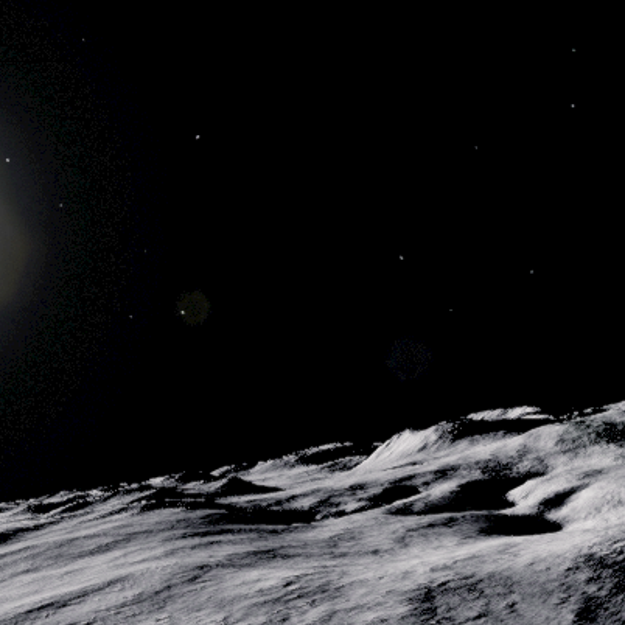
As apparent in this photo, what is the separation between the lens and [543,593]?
152 feet

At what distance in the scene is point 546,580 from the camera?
4931 cm

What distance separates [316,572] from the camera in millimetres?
68425

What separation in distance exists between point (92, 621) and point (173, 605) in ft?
33.8

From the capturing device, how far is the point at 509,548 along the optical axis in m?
68.7

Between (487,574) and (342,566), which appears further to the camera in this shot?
(342,566)

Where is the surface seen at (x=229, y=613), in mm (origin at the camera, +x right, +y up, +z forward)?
(-9413, -34079, 53029)

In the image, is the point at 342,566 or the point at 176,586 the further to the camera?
the point at 342,566

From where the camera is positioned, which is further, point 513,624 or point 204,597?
point 204,597

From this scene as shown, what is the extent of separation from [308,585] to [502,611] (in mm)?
24861

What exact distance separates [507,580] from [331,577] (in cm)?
2214

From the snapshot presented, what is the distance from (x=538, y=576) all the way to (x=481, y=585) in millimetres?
5971

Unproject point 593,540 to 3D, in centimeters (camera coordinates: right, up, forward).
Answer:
(3399, -2876, 6154)

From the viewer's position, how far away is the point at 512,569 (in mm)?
54202

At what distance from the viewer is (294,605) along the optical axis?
171 ft

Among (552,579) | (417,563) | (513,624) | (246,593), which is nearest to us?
(513,624)

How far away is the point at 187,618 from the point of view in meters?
53.9

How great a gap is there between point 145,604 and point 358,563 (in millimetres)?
32853

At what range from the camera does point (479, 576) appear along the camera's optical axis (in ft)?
176

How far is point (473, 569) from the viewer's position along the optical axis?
185ft

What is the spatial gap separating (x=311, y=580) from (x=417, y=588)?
15.8 meters

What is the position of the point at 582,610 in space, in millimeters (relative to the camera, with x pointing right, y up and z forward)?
(22299, -25453, 41659)

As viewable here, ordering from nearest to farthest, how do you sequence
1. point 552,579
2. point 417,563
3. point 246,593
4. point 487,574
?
point 552,579 < point 487,574 < point 246,593 < point 417,563
